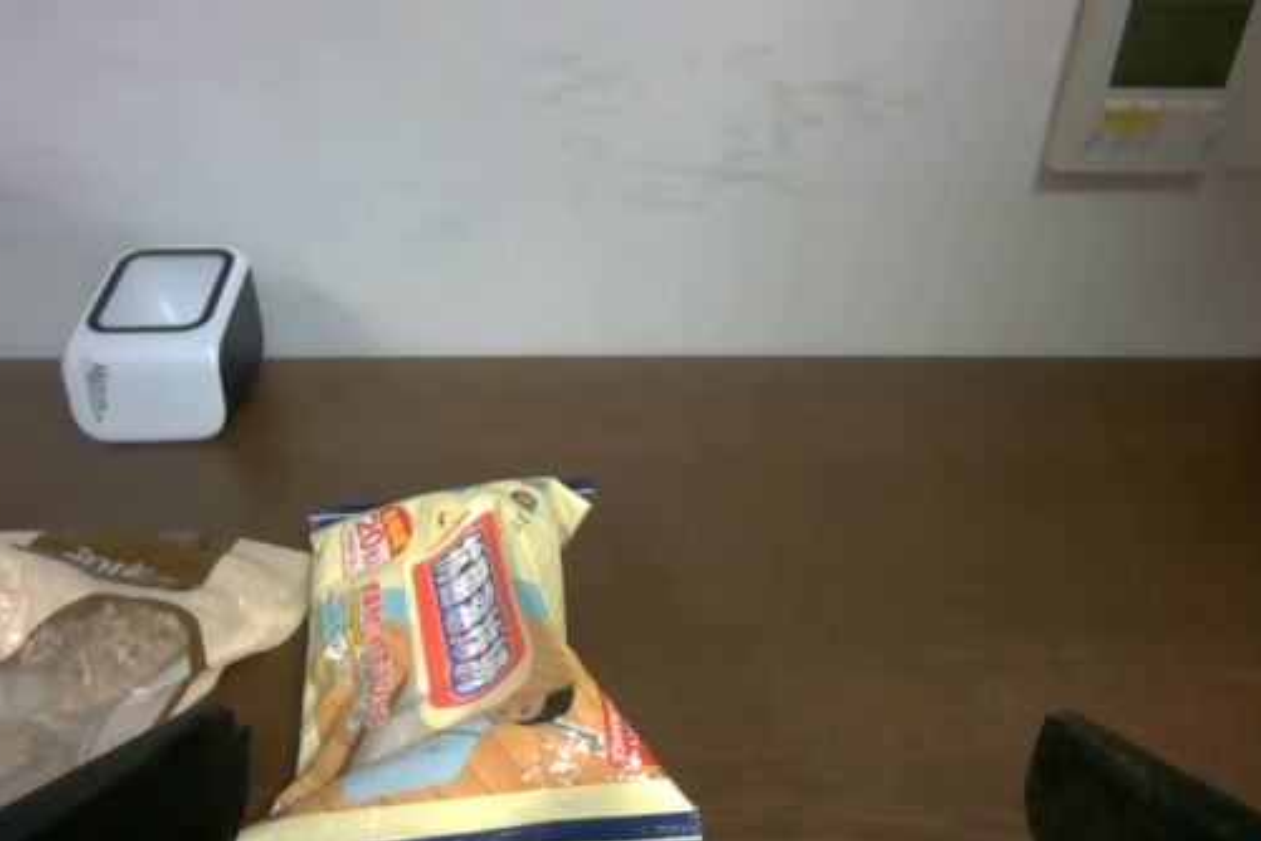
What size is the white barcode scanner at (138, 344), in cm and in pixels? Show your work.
Actual size ≈ 11.6 cm
Endpoints: (69, 344), (263, 344)
Apparent size = 263 − 69 = 194 px
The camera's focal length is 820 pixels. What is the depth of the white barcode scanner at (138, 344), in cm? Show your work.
Depth = focal length × actual size ÷ apparent size = 820 × 11.6 ÷ 194 = 49.0 cm
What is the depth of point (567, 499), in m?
0.384
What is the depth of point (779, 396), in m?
0.585
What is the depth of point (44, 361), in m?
0.609
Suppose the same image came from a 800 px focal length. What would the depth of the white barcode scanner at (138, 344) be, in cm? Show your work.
Depth = focal length × actual size ÷ apparent size = 800 × 11.6 ÷ 194 = 47.8 cm
